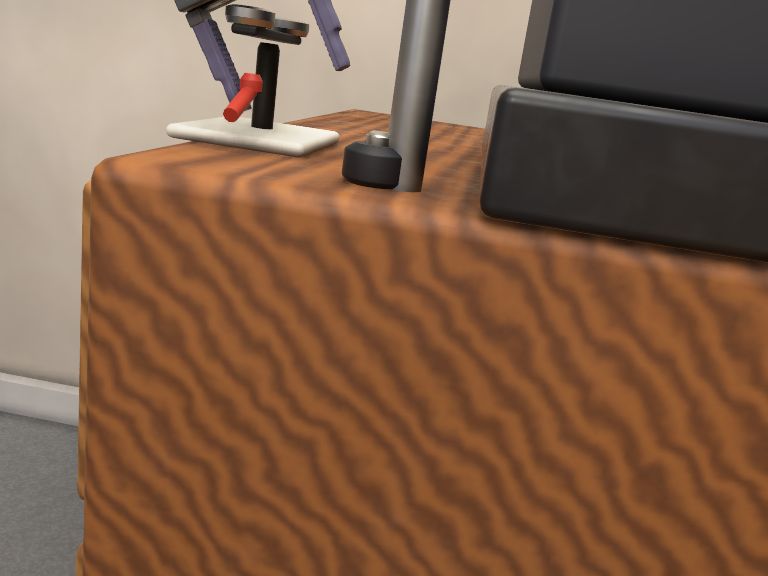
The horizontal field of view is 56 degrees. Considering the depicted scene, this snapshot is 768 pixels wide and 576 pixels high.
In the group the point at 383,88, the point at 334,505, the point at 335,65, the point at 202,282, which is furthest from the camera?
the point at 383,88

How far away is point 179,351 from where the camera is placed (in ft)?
1.634

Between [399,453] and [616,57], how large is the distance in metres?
0.293

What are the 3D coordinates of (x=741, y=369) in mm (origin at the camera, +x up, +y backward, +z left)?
(-50, -450, -220)

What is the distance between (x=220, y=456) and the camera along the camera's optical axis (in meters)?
0.516

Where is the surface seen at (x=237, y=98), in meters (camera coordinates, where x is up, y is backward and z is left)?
(0.147, -0.566, 0.114)

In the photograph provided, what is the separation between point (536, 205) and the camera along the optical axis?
1.442 feet

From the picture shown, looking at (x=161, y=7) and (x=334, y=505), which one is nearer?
(x=334, y=505)

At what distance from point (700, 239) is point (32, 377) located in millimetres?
1909

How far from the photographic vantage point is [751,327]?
44.2cm

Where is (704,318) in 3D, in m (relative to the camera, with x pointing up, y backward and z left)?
(-0.019, -0.444, -0.195)

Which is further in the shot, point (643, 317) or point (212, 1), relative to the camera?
point (212, 1)

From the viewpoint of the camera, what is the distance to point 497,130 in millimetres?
434

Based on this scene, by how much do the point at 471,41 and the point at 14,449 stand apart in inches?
56.65

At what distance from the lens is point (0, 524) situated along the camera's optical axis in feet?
4.932

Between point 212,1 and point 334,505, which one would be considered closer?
point 334,505

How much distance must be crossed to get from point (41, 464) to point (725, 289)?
66.61 inches

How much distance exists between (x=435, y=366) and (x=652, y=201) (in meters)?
0.168

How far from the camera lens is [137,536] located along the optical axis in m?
0.544

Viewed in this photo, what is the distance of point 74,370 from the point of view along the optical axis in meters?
1.926

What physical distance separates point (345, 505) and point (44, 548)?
1.200m

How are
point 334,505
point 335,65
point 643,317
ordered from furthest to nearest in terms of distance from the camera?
point 335,65 > point 334,505 > point 643,317

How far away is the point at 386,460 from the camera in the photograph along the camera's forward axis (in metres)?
0.499
